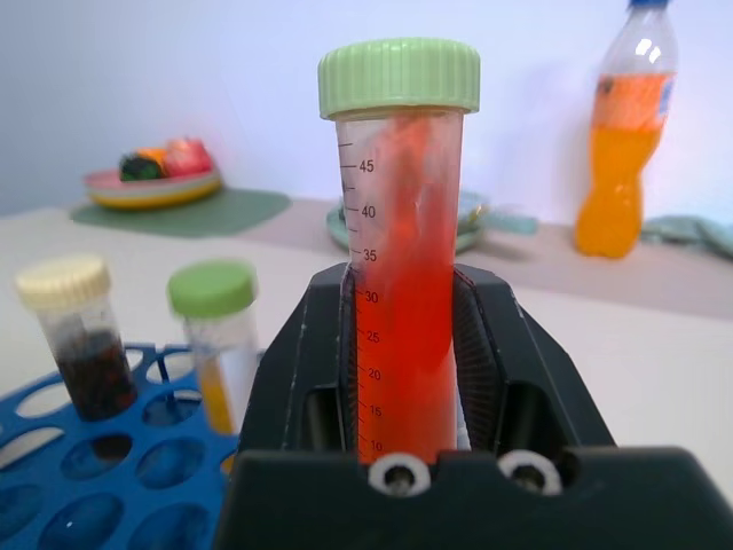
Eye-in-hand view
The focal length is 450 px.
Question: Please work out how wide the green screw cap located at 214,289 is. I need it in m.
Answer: For the green screw cap located at 214,289, the width is 0.03 metres.

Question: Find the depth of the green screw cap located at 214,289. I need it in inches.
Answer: The camera is separated from the green screw cap located at 214,289 by 7 inches.

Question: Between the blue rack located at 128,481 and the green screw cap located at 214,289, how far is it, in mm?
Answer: A straight line from the green screw cap located at 214,289 to the blue rack located at 128,481 would be 80 millimetres long.

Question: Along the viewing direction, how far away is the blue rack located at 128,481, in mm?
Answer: From the lens, the blue rack located at 128,481 is about 167 millimetres away.

